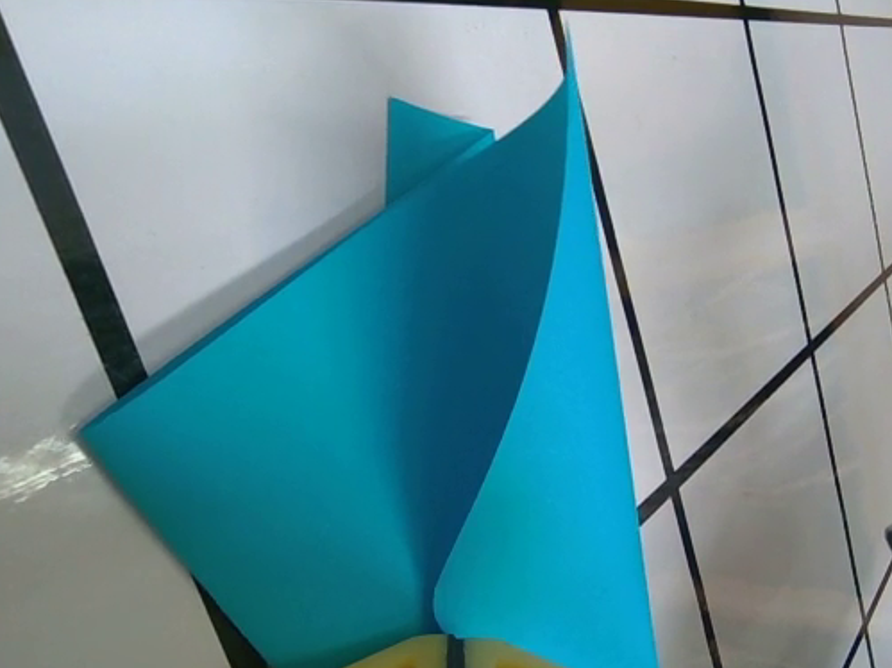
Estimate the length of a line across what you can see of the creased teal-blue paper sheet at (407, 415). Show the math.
Real span ≈ 6.7 cm
Edges: (96, 459), (617, 387)
Span in pixels = sqrt((617 - 96)^2 + (459 - 387)^2) = 526 px
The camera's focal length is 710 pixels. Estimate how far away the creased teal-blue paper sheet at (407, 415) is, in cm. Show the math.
Depth = focal length * real span / span in pixels = 710 * 6.7 / 526 = 9.0 cm
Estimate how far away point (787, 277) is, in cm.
20.9
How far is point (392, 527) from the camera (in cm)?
8.6
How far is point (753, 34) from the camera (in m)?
0.203
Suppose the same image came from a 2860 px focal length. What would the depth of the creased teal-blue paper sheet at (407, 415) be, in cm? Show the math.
Depth = focal length * real span / span in pixels = 2860 * 6.7 / 526 = 36.4 cm
